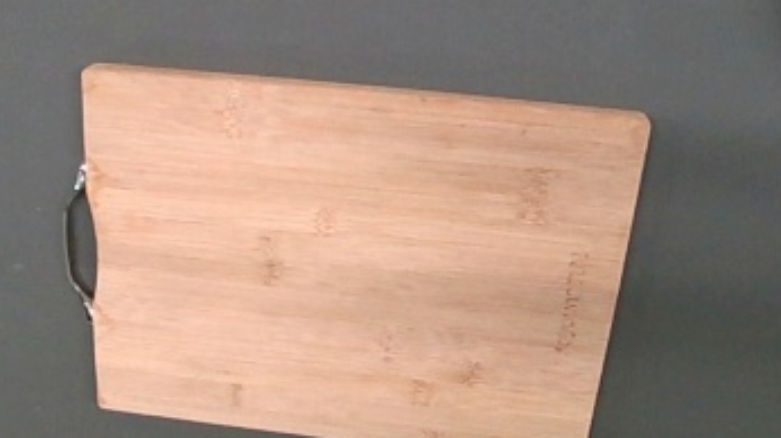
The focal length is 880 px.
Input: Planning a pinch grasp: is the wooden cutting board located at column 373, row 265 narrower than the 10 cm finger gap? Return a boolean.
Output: false
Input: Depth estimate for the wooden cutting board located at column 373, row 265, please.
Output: It's 54.1 cm away.
